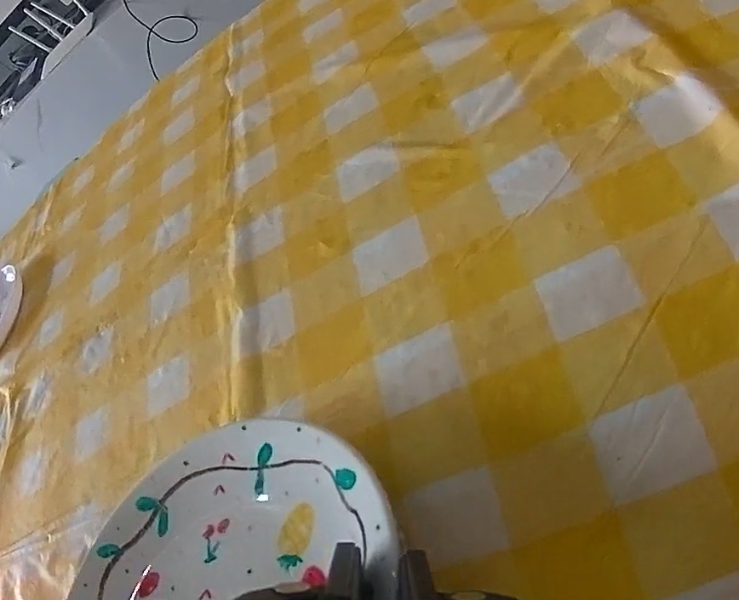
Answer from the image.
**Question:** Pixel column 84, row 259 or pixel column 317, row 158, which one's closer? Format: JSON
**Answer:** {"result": "pixel column 317, row 158"}

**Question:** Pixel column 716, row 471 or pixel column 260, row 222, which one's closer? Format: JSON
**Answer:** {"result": "pixel column 716, row 471"}

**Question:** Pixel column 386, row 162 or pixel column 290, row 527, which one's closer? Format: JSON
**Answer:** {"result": "pixel column 290, row 527"}

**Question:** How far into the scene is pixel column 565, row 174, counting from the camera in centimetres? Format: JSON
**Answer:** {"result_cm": 22.7}

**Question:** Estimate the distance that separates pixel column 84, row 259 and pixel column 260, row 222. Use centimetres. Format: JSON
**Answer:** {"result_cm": 18.3}

